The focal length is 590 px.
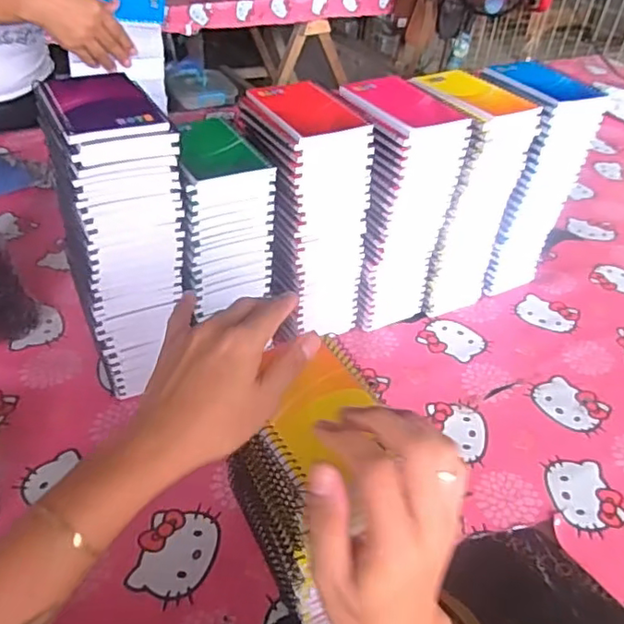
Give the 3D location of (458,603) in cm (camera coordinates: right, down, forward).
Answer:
(12.6, 25.1, 51.1)

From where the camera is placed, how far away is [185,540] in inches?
21.45

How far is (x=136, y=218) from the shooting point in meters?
0.54

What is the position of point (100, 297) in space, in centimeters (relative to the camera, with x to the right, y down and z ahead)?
(-20.6, -1.4, 57.9)

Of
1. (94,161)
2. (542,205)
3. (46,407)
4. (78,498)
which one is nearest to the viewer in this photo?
(78,498)

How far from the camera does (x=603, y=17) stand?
6.451 feet

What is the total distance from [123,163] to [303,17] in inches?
89.27

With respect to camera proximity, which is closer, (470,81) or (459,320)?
(470,81)

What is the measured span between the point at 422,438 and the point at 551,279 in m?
0.68

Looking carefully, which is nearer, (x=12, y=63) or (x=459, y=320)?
(x=459, y=320)

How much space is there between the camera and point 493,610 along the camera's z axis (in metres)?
0.51

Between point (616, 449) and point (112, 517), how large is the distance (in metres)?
0.56

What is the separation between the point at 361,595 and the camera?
0.29m

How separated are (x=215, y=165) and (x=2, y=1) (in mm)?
448

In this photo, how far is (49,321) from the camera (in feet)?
2.50

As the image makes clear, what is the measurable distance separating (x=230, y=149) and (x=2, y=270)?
306 mm

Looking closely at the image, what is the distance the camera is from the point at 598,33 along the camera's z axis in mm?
1983

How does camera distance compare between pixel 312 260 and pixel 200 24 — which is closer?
pixel 312 260

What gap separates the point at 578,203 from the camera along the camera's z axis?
111.8 centimetres

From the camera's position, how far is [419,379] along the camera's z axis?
72.0 cm

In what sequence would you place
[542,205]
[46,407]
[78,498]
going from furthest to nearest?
[542,205] → [46,407] → [78,498]

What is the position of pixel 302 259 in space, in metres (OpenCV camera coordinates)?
(-0.011, -0.058, 0.657)

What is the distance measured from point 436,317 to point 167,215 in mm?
414
